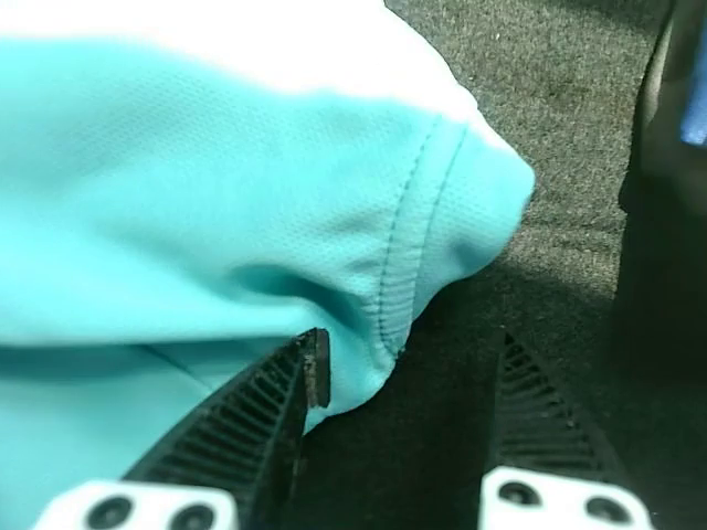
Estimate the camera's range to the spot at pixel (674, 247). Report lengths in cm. 17 centimetres
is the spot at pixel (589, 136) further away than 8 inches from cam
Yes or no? no
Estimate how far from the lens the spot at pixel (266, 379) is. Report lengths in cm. 11 centimetres
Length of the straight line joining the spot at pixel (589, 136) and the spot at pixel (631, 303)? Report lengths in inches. 2 inches
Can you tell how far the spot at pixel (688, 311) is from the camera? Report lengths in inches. 7 inches
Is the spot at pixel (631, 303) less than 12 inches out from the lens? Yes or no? yes
